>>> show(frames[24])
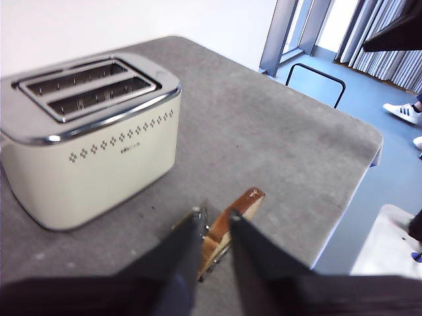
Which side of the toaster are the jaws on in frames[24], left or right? right
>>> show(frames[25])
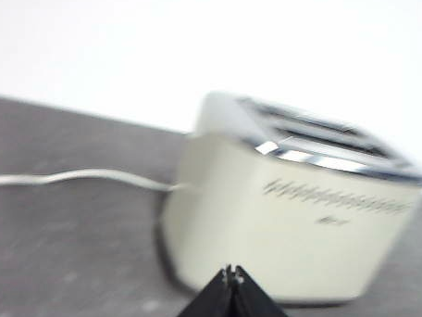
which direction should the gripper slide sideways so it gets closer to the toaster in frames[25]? right
